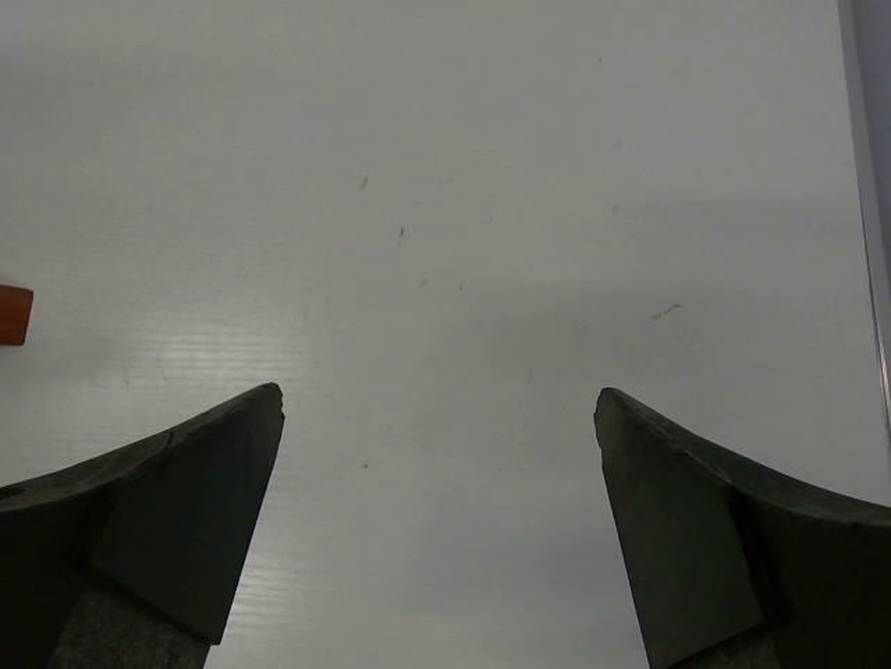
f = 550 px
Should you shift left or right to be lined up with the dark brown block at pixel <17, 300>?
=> left
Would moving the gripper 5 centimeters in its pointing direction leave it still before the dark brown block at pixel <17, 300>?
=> Yep.
